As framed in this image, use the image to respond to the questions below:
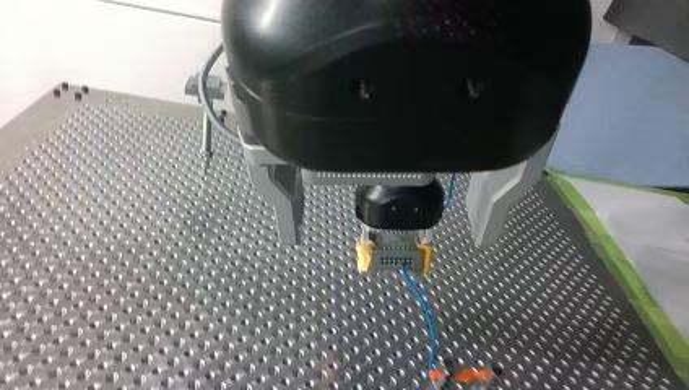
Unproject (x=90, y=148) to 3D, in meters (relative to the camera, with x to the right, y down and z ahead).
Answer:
(-0.332, -0.079, 0.634)

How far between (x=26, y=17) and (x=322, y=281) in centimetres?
110.4

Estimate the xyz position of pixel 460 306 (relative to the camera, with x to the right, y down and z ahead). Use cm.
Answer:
(11.8, 10.2, 52.6)

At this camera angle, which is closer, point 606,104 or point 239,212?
point 239,212

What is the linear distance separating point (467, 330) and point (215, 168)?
0.380 meters

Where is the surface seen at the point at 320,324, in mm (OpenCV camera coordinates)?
(-28, 108, 467)

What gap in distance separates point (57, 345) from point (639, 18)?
4.815 feet

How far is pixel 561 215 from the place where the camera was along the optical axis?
0.750 meters

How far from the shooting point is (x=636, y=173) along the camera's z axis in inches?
38.13

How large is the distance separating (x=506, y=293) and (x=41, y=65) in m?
1.234

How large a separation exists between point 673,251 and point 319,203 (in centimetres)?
53.3

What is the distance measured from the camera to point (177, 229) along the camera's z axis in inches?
21.01

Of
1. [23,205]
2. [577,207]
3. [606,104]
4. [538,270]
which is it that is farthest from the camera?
[606,104]

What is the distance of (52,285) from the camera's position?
43.5cm

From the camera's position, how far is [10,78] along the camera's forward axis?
123.5 cm

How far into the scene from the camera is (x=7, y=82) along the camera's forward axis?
1238 millimetres

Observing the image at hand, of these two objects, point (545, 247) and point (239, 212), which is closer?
point (239, 212)

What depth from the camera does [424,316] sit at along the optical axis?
19.72 inches

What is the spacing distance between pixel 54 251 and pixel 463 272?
428 millimetres

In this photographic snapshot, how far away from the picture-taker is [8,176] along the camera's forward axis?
1.803ft

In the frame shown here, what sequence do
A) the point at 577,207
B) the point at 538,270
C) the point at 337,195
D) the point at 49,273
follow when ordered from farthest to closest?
the point at 577,207
the point at 337,195
the point at 538,270
the point at 49,273

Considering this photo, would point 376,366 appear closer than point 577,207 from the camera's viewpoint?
Yes

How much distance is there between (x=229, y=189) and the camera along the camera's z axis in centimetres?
62.0
